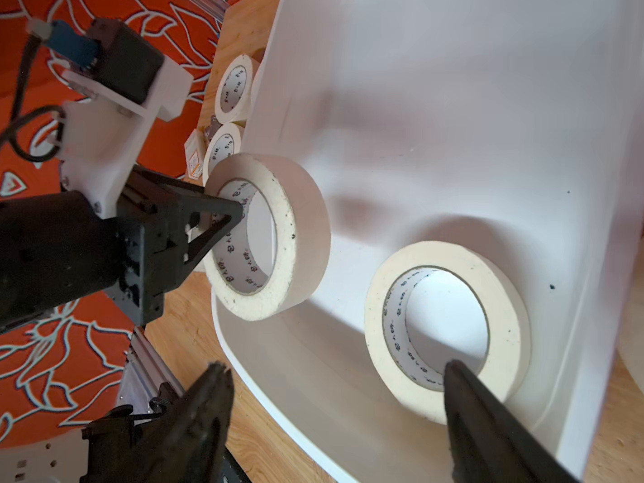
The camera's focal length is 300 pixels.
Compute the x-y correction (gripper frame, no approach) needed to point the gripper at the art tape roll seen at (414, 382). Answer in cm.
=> 5.7 cm to the right, 11.9 cm down
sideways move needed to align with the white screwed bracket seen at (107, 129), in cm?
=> 13.6 cm to the left
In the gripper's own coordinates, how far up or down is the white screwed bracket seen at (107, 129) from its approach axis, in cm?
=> 4.5 cm up
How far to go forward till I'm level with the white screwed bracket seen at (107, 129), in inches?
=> 4.5 in
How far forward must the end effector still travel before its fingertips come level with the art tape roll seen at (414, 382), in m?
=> 0.083 m
